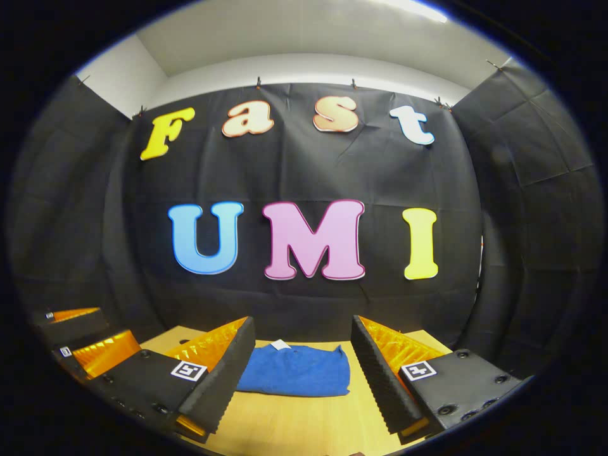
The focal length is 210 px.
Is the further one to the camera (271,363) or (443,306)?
(443,306)

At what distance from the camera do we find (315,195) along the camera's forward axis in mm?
747

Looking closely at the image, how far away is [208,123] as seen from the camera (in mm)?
763

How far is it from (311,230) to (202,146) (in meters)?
0.649

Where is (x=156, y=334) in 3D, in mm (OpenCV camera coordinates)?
(-753, 609, 685)

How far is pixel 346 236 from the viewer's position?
28.29 inches

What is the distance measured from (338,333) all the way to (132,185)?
3.968ft

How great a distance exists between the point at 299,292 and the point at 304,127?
0.772 meters

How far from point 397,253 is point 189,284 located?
2.795 feet

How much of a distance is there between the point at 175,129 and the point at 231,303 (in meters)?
0.946

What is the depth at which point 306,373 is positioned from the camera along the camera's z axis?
0.461m

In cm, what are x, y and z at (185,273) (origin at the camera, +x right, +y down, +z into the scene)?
(-49.6, 21.4, 72.9)

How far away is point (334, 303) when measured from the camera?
0.706 meters

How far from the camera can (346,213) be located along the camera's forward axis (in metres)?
0.728

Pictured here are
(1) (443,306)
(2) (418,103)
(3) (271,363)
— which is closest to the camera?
(3) (271,363)

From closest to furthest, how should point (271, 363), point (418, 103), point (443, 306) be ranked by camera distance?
1. point (271, 363)
2. point (443, 306)
3. point (418, 103)

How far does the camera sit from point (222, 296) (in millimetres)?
724

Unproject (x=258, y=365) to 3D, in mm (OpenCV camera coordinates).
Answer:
(-146, 513, 509)

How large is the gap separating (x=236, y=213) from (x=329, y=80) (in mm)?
988

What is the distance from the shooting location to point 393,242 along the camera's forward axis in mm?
711

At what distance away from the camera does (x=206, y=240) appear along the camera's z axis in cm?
73.7

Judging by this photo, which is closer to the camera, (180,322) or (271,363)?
(271,363)
